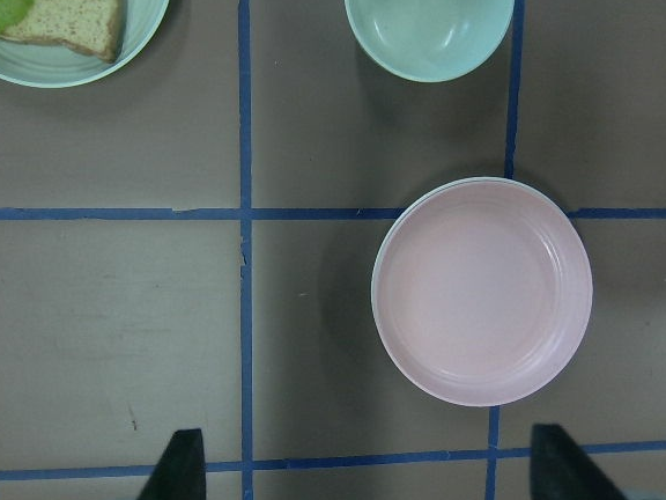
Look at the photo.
Query: How far does the spot at pixel (422, 39) lie from the point of view of this shot?
Result: 47.0 cm
Query: Could you check if the spot at pixel (548, 265) is closer to the camera than 37 cm? (yes/no)
Result: no
Query: Please tell me the depth of the spot at pixel (161, 52) as seen from the camera.
Result: 45.3 cm
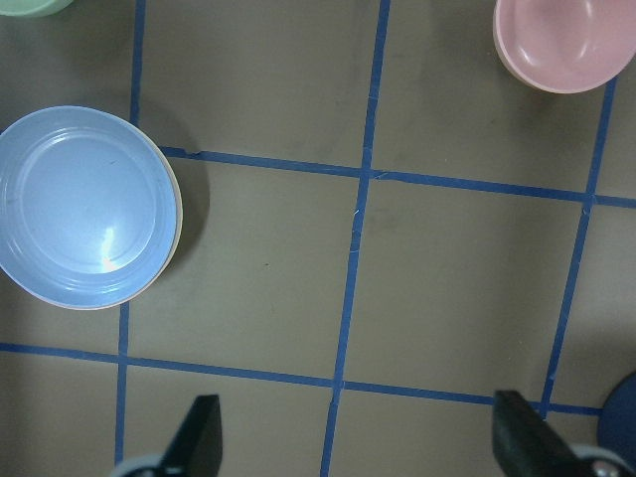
Query: How far does the spot at pixel (620, 44) lie from the point of view of this shot?
Result: 42.2 cm
Query: Could you check if the spot at pixel (69, 278) is closer to the camera than 20 cm? (yes/no)
Result: no
Query: Please tell me the depth of the spot at pixel (573, 397) as seen from the camera.
Result: 52.4 cm
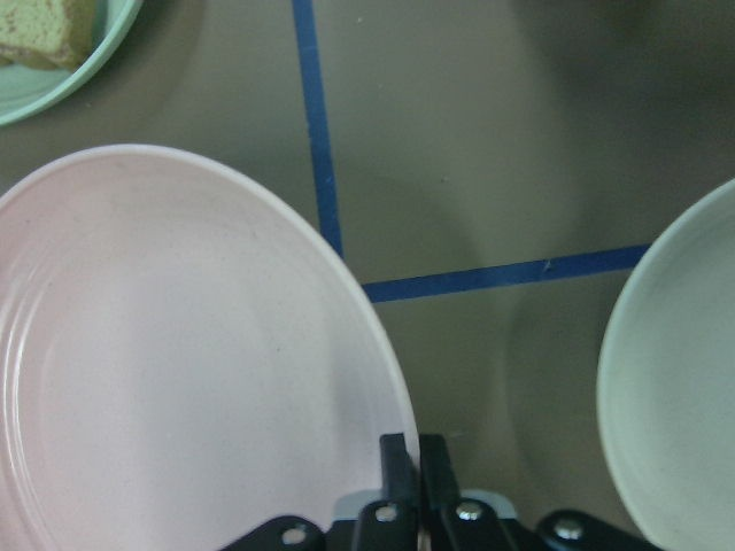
Query: How far does the spot at pixel (606, 532) lie from the point of view of this shot?
Result: 10.4 cm
Query: Could you check if the spot at pixel (392, 119) is closer to the camera than 20 cm? (yes/no)
Result: no
Query: Please tell me the depth of the spot at pixel (148, 118) as seen from the camera.
Result: 28.2 cm
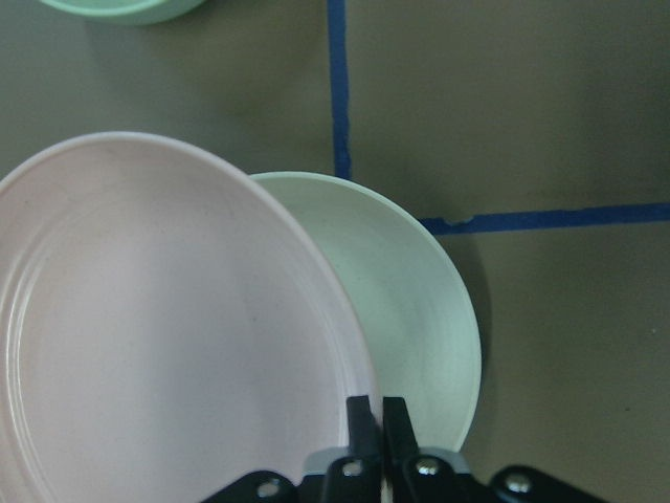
Query: How far does the spot at pixel (345, 202) lie from the point of view of this shot?
Result: 24.6 cm
Query: Could you check if the spot at pixel (364, 56) is closer to the camera than 16 cm? (yes/no)
Result: no
Query: Please tell me the depth of the spot at pixel (606, 46) as seen from the camera.
Result: 25.2 cm
